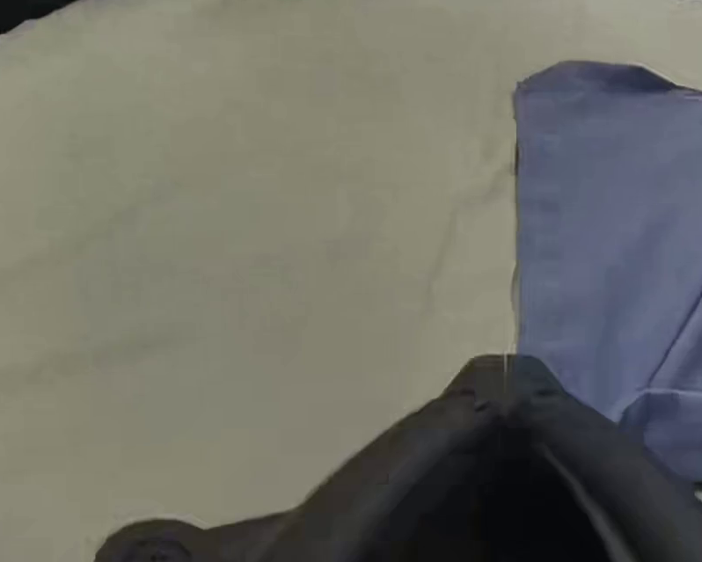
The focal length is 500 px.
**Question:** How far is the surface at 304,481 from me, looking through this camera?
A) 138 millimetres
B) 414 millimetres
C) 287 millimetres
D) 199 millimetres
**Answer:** D) 199 millimetres

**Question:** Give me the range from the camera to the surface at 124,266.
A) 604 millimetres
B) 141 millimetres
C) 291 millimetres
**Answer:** C) 291 millimetres

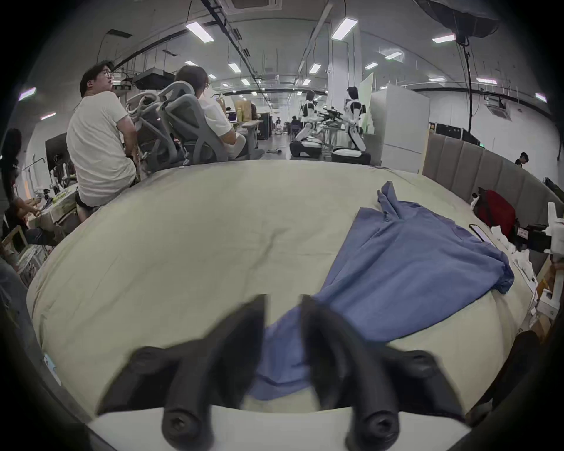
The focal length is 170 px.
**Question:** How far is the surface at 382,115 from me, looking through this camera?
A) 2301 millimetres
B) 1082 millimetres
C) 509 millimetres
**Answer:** A) 2301 millimetres

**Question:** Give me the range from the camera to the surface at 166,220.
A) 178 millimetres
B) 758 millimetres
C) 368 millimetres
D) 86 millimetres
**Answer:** C) 368 millimetres

